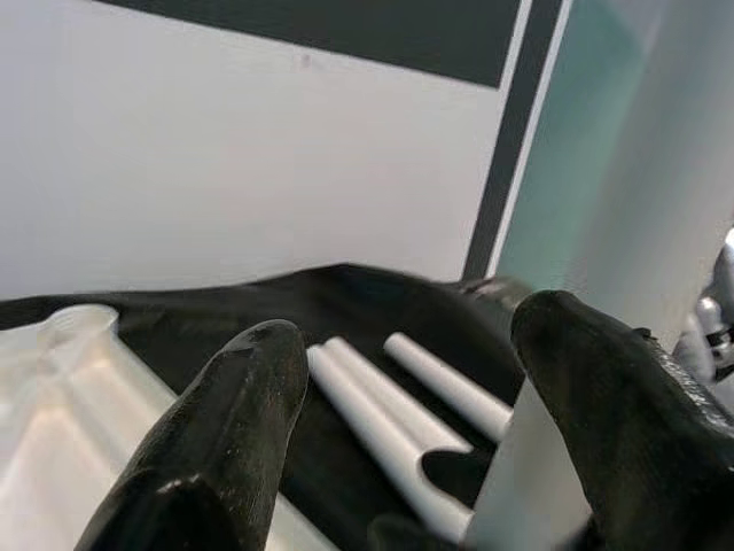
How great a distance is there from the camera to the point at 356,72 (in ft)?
2.14

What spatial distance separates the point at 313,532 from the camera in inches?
11.48

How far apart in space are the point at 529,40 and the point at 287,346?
85.7 cm

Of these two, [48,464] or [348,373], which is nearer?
[48,464]

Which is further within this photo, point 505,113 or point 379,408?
point 505,113

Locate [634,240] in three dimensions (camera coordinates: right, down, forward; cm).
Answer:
(6.9, -0.9, 12.1)

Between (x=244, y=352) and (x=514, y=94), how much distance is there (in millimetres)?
854

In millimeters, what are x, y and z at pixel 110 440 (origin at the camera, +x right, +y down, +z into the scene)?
(-189, 120, 332)

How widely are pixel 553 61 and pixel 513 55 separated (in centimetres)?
9.5

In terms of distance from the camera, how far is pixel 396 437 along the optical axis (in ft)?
1.22

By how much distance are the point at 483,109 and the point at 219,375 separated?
84.4cm

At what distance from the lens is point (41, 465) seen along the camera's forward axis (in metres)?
0.31

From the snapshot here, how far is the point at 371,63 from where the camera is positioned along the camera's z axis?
65.9cm

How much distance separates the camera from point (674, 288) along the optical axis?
121mm

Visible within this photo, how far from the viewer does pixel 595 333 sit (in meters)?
0.08

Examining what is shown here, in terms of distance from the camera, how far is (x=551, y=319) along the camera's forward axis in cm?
9.2

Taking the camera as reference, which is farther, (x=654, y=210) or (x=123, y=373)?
(x=123, y=373)
